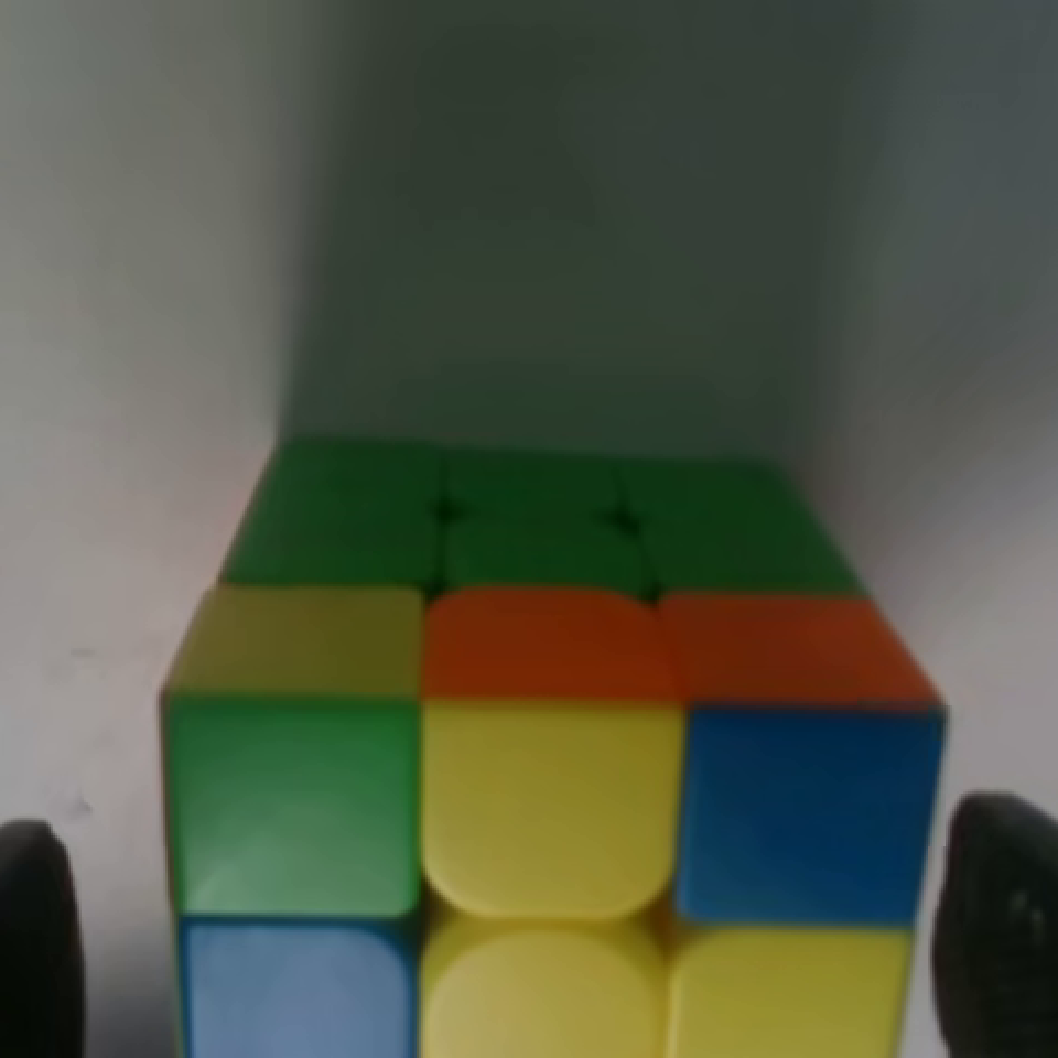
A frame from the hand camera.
- I need the width of the cube. Use a full sentence.
- A grasp on the cube requires a jaw opening of about 2.0 centimetres.
